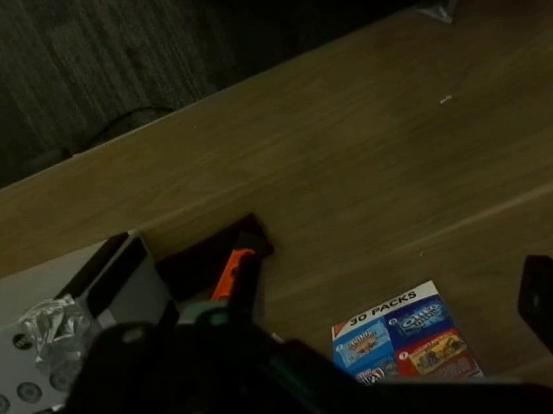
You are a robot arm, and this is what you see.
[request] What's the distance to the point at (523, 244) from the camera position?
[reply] 0.658 m
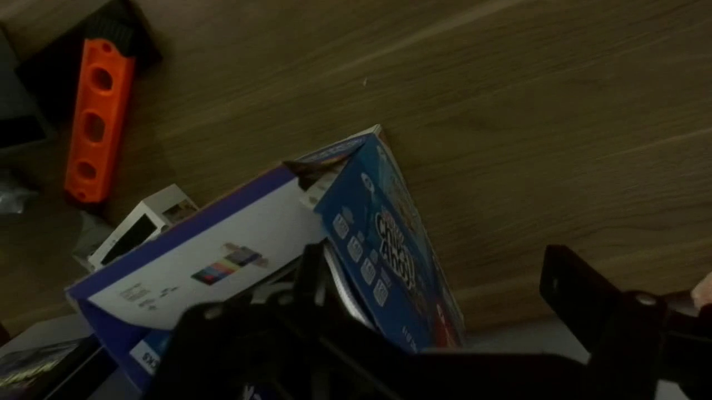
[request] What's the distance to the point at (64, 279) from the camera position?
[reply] 0.545 m
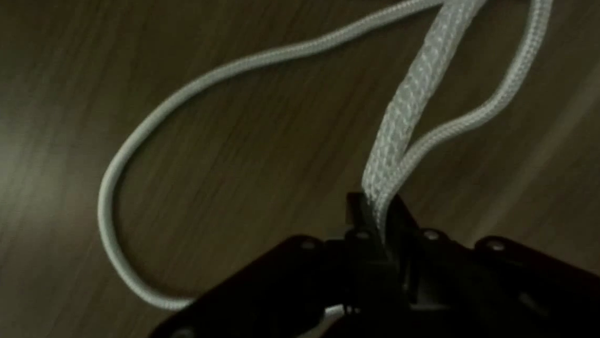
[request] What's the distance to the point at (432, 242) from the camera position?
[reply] 0.124 m
